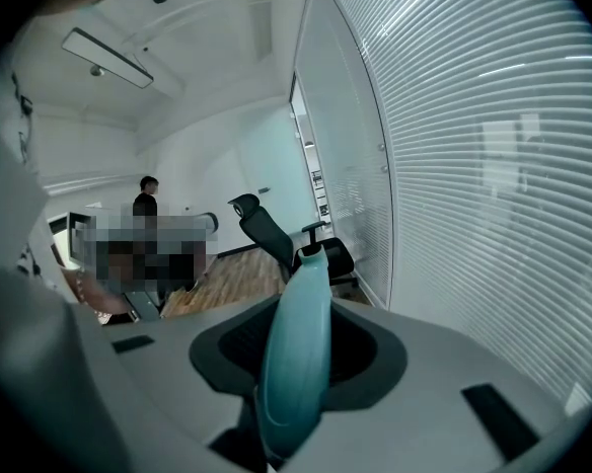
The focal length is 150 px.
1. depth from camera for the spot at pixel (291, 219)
approx. 272.9cm
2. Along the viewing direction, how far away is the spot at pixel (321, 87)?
approx. 82.5cm
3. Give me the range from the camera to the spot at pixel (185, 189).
approx. 236.0cm
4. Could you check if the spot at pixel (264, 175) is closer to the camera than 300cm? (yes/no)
yes
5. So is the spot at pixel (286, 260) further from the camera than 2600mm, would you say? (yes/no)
no
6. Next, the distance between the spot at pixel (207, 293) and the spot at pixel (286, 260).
approx. 156.4cm
